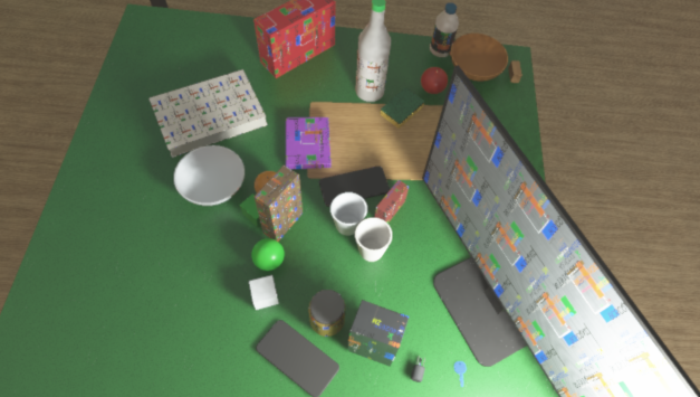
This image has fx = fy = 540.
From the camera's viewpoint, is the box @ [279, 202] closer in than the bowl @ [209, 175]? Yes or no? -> yes
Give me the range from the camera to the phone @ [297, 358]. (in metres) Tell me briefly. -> Maybe 1.10 m.
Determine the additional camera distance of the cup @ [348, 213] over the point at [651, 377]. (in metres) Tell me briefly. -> About 0.53 m further away.
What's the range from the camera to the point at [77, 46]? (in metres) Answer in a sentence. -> I'd estimate 2.43 m.
